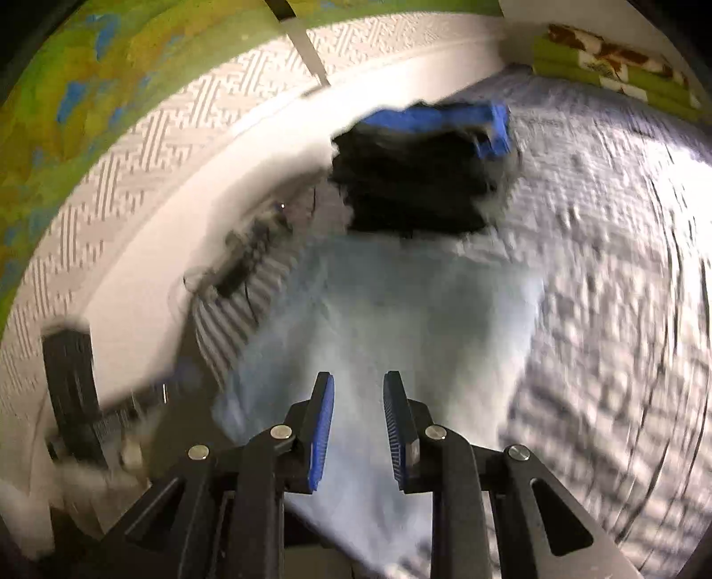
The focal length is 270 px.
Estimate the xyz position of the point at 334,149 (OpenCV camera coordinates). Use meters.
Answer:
(-0.053, -0.395, 0.616)

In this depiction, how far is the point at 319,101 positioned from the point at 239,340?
567 millimetres

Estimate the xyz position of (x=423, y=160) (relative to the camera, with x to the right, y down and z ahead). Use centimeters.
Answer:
(8.0, -16.9, 28.3)

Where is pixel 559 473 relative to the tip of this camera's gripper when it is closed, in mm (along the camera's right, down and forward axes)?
(151, 88, 5)

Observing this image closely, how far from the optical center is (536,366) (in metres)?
0.194

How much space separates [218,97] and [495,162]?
48.9 cm

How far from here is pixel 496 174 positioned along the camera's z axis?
261 millimetres

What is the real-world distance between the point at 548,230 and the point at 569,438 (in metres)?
0.236

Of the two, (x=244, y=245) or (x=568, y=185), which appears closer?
(x=568, y=185)

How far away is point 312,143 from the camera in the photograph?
22.65 inches

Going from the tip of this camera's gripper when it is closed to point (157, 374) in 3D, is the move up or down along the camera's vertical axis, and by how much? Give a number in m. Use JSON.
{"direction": "down", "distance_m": 0.124}

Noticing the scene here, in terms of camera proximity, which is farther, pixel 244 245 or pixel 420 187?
pixel 244 245

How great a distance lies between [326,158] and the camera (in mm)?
615

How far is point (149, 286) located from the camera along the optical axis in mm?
453

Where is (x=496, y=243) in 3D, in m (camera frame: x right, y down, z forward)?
(0.165, -0.073, 0.288)

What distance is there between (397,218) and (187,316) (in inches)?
19.14

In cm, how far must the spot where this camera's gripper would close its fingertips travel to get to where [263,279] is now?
35.8

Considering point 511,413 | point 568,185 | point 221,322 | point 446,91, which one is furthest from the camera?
point 446,91

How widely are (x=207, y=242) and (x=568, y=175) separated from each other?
0.686 metres

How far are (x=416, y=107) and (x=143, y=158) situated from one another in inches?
19.48

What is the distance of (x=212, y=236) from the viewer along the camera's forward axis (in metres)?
0.519

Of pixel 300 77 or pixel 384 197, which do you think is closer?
pixel 384 197

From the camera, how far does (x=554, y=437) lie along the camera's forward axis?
154mm

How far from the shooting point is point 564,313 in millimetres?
206

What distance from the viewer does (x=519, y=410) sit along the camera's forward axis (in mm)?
182

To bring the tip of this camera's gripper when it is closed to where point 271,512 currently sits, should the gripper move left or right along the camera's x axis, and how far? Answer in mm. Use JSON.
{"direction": "left", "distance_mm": 19}

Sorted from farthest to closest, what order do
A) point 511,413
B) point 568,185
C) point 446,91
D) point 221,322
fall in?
point 446,91, point 221,322, point 568,185, point 511,413
